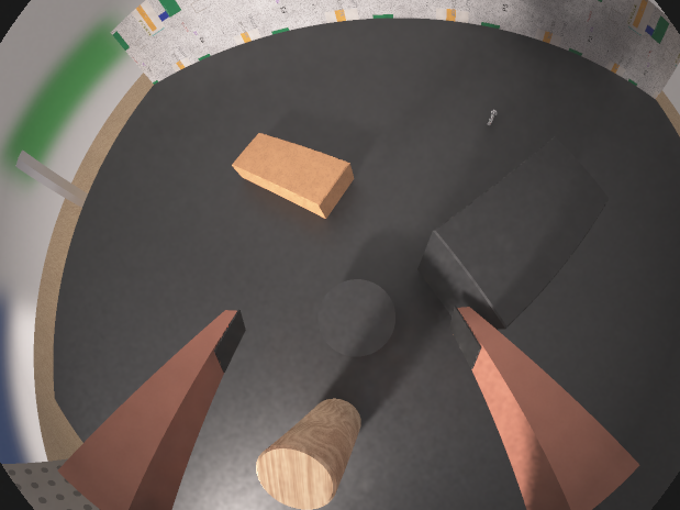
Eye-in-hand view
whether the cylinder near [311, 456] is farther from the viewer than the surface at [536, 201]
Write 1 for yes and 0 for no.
0

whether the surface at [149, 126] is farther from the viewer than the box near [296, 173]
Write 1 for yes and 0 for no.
1

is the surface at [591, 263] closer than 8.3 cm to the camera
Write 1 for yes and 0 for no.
0

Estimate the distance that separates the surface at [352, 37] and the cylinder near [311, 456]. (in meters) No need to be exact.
0.47

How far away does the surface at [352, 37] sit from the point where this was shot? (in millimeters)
288

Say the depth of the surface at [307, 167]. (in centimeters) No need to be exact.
19

